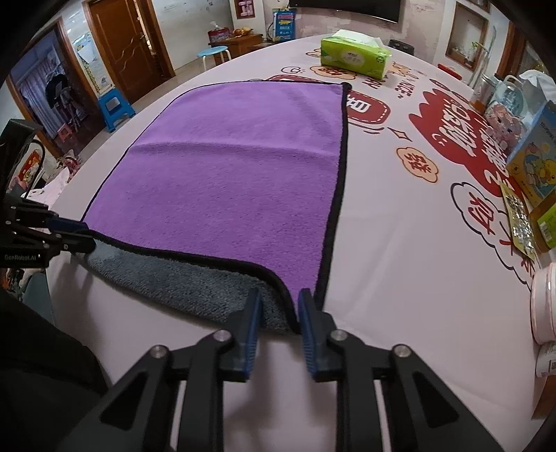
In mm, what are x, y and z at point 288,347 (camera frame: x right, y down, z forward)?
(7, 73, 128)

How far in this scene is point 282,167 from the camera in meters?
0.19

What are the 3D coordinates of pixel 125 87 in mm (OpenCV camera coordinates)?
(-2173, -2152, 1832)

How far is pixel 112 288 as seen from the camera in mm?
151

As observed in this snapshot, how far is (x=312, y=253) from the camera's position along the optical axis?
15.3 cm

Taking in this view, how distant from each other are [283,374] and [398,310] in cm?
9.3

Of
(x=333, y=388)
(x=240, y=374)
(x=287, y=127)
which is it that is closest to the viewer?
(x=240, y=374)

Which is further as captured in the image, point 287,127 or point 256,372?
point 287,127

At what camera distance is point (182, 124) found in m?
0.24

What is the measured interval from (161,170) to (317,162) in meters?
0.17

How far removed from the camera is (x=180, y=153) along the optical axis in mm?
213

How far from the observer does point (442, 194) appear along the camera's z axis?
0.17 meters

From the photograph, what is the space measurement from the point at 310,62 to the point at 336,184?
1.202 feet

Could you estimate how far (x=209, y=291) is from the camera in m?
0.14

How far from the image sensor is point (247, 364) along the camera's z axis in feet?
0.22

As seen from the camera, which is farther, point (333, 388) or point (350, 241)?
point (350, 241)

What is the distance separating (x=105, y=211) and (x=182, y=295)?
0.16 m
